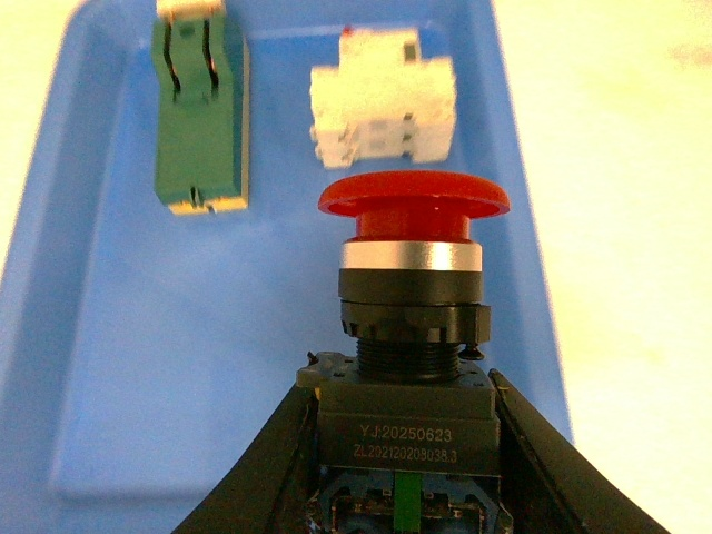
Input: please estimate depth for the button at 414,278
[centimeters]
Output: 8 centimeters, roughly.
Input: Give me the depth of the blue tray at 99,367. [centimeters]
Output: Somewhere near 23 centimeters.
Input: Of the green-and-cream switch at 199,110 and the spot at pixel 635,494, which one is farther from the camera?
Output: I think the green-and-cream switch at 199,110.
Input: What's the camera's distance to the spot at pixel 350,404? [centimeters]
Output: Roughly 8 centimeters.
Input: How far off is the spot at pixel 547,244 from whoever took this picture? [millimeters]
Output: Looks like 240 millimeters.
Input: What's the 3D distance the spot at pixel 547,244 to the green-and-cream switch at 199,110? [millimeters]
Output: Around 202 millimeters, point to point.
